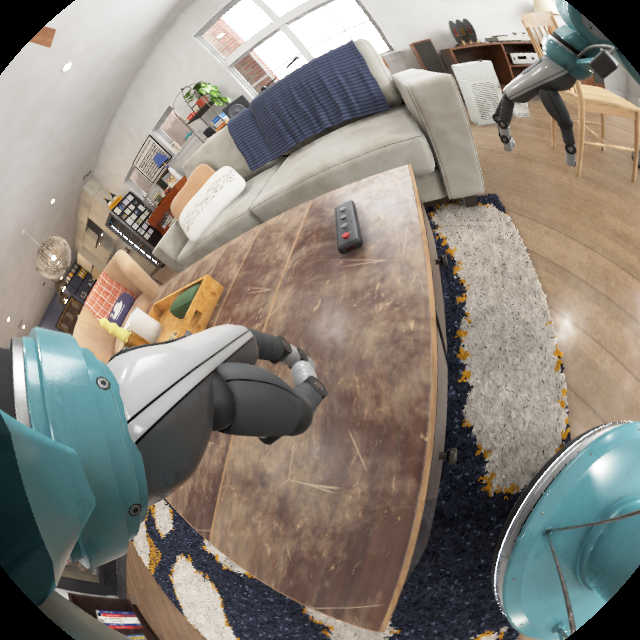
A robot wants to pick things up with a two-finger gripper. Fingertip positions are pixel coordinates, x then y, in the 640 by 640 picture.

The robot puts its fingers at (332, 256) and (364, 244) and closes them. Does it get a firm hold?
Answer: No

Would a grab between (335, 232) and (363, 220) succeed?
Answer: Yes

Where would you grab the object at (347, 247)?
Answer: [[334, 232], [364, 218]]

